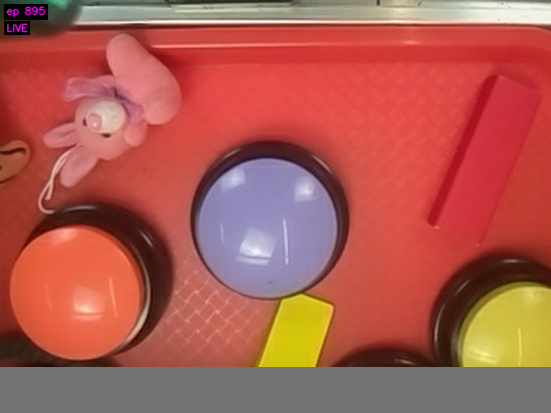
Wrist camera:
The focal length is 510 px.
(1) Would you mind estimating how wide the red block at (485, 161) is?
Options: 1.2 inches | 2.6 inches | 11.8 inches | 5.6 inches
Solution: 1.2 inches
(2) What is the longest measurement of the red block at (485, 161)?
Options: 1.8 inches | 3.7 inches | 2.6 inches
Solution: 3.7 inches
